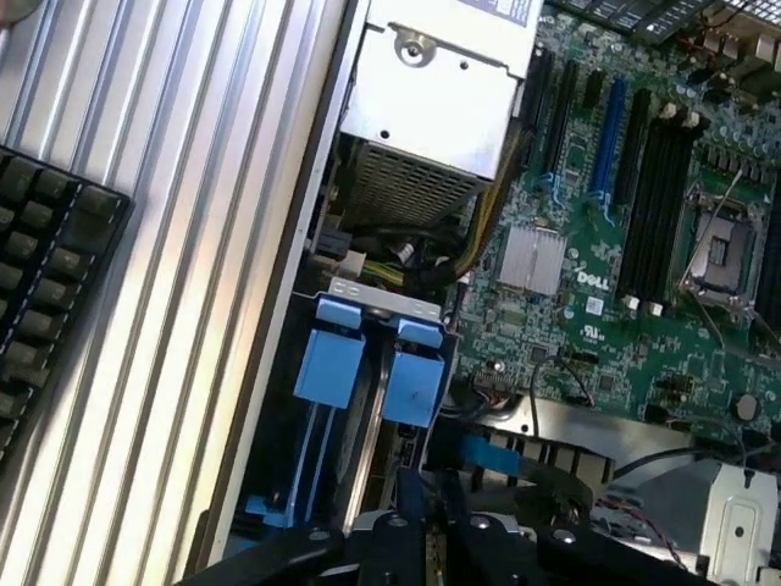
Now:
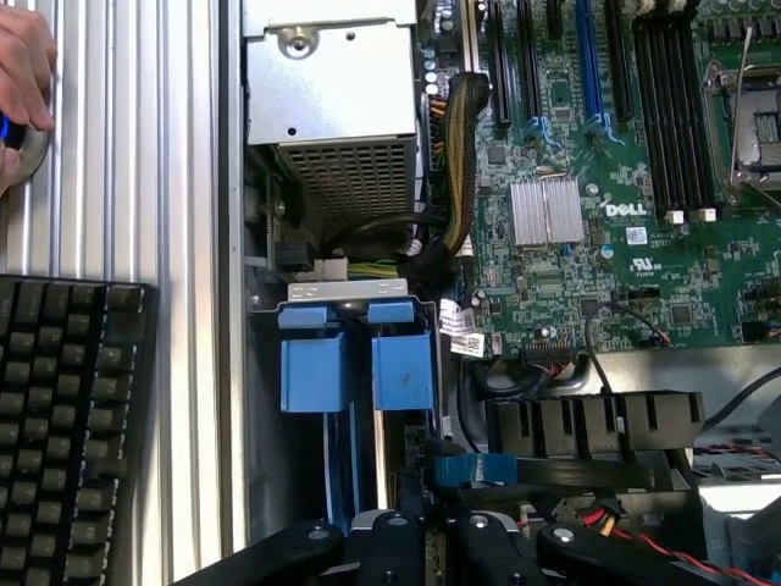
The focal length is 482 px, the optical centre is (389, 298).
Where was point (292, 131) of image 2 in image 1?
[385, 134]
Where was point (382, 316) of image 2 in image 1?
[412, 335]
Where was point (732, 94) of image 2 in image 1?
[704, 214]
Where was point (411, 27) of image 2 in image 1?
[519, 80]
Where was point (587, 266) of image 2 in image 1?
[547, 319]
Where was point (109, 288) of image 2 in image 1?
[82, 187]
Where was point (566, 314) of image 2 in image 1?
[518, 355]
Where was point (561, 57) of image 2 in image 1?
[586, 127]
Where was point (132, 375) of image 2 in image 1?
[81, 285]
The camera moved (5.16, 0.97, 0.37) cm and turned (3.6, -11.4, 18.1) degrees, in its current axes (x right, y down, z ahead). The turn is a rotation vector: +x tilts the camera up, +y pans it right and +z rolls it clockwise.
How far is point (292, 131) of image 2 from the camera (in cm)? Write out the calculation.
Match in image 1: (385, 134)
Lens distortion: small
Without the rotation = (385, 134) rotated by (-3.6, 11.4, -18.1) degrees = (434, 160)
Shift in x = 434 - 292 = 142 px
Pixels from centre = 434 - 389 = 45 px
Depth = (focal length * move right - pixels from centre * move ahead) / shift = (482 * 5.16 - 45 * 0.37) / 142 = (2487.12 - 16.65) / 142 = 2470.47 / 142 = 17.4 cm
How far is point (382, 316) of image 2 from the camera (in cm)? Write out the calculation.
Match in image 1: (412, 335)
Lens distortion: small
Without the rotation = (412, 335) rotated by (-3.6, 11.4, -18.1) degrees = (525, 342)
Shift in x = 525 - 382 = 143 px
Pixels from centre = 525 - 389 = 136 px
Depth = (focal length * move right - pixels from centre * move ahead) / shift = (482 * 5.16 - 136 * 0.37) / 143 = (2487.12 - 50.32) / 143 = 2436.8 / 143 = 17.0 cm
